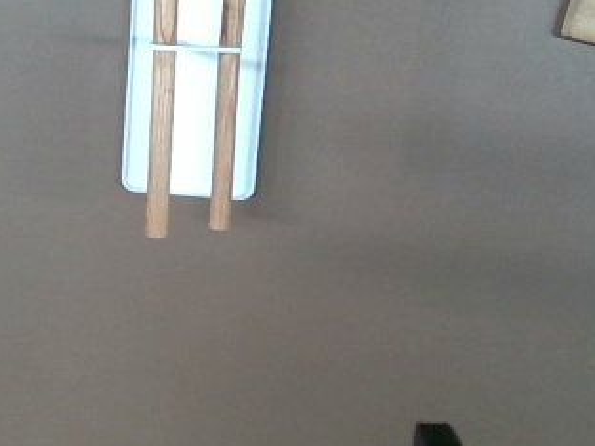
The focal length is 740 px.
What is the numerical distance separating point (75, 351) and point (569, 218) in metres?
0.43

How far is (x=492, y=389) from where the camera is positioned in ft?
2.17

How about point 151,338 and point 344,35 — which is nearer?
point 344,35

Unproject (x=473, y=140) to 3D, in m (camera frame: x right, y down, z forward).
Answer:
(0.140, -0.067, 0.601)

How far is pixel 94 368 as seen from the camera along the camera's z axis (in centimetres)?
62.4

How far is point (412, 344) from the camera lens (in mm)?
644

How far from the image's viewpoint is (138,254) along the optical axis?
0.60 metres

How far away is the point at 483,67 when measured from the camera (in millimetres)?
586

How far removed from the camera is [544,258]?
633 millimetres

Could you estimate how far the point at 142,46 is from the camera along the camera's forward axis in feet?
1.81

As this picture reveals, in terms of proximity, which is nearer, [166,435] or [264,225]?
[264,225]

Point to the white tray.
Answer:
[199, 35]

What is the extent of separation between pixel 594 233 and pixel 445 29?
0.21m

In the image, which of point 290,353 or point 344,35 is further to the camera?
point 290,353

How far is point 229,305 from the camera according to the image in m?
0.62

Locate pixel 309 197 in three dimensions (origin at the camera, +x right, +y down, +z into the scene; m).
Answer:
(0.009, -0.021, 0.601)

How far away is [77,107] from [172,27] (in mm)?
165

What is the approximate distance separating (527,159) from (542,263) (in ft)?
0.30
